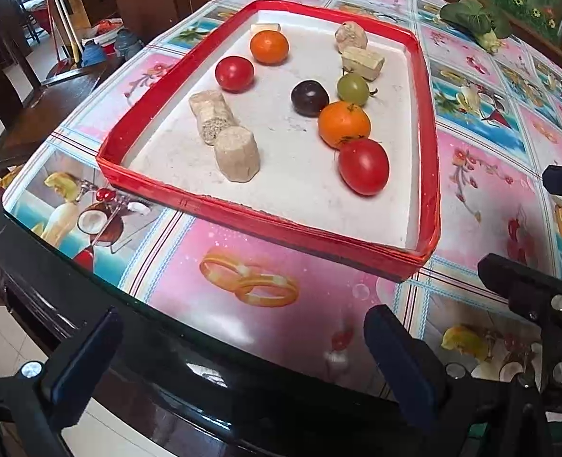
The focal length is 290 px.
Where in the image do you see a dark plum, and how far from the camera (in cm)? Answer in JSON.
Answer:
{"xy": [309, 98], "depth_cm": 19.0}

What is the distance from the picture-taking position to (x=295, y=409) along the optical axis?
0.117 m

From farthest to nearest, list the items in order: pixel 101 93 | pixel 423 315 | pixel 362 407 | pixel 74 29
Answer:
pixel 74 29 → pixel 101 93 → pixel 423 315 → pixel 362 407

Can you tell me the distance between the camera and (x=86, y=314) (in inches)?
5.08

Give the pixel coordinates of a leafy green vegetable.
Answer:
(474, 19)

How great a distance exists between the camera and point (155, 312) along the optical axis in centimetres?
13.6

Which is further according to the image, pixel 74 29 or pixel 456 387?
pixel 74 29

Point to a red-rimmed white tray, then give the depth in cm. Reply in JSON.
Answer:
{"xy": [269, 223], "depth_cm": 13.3}

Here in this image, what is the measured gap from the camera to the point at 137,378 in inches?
4.67

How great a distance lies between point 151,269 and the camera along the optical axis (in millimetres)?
147

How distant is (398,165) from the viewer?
0.189m

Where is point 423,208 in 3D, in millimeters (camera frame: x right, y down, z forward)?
(84, -11, 156)

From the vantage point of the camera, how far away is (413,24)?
13.55 inches

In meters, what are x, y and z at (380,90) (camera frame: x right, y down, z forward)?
(0.093, -0.122, 0.232)

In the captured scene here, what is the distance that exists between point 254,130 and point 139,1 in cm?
155.2

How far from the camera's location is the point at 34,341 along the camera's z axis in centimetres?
13.2

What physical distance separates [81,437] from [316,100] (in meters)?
1.057

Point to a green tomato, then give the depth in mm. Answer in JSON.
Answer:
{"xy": [353, 88], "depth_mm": 200}

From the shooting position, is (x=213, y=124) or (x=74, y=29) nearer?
(x=213, y=124)

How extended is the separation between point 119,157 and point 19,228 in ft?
0.312

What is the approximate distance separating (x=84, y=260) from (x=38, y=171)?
0.313 ft
